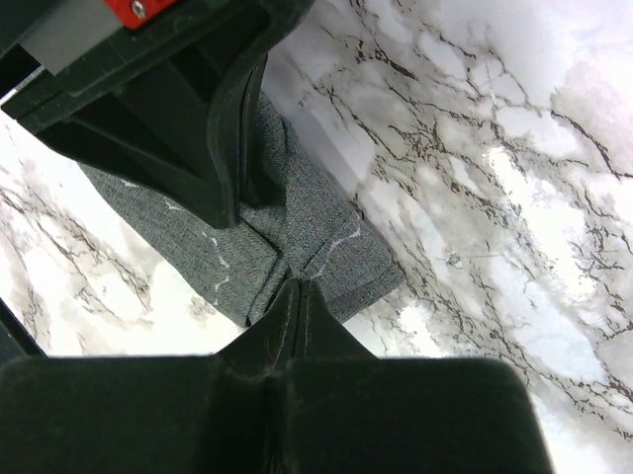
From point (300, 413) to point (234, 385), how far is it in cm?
1.3

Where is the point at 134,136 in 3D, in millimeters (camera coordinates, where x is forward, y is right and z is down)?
(120, -57, -32)

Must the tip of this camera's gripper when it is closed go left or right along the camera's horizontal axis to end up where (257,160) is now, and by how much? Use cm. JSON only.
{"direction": "left", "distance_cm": 2.0}

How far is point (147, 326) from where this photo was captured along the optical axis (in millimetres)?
241

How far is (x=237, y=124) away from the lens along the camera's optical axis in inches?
4.70

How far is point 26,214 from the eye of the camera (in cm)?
24.3

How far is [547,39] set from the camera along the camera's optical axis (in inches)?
5.70

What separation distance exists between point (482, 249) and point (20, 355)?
32.7 centimetres

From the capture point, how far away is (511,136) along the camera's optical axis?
0.157 m

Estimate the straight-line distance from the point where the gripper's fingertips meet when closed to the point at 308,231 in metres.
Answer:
0.023

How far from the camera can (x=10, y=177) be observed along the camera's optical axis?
23.8 cm

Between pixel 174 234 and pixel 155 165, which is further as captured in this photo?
pixel 174 234

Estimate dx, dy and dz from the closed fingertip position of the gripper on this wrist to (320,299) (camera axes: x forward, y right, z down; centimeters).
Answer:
(-2.8, 0.7, -0.1)

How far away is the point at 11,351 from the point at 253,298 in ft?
0.789

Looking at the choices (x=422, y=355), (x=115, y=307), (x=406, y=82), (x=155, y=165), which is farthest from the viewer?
(x=115, y=307)

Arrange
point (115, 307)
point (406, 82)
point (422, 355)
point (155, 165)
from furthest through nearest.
1. point (115, 307)
2. point (422, 355)
3. point (406, 82)
4. point (155, 165)

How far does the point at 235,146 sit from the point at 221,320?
128 mm

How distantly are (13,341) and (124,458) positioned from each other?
1.100ft

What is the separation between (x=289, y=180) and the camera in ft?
0.505

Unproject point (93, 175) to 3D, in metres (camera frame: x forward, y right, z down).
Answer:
(0.191, -0.112, -0.032)

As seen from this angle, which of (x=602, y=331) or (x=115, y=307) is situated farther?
(x=115, y=307)

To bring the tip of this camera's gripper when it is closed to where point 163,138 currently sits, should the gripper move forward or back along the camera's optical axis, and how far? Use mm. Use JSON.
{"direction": "back", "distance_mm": 24}

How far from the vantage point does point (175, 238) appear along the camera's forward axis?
0.586ft

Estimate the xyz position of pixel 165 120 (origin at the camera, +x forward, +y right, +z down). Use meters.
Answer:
(0.116, -0.046, -0.036)

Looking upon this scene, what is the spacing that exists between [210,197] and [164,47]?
8.3 centimetres

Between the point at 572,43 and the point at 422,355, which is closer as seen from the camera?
the point at 572,43

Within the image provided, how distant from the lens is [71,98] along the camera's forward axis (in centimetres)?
9.6
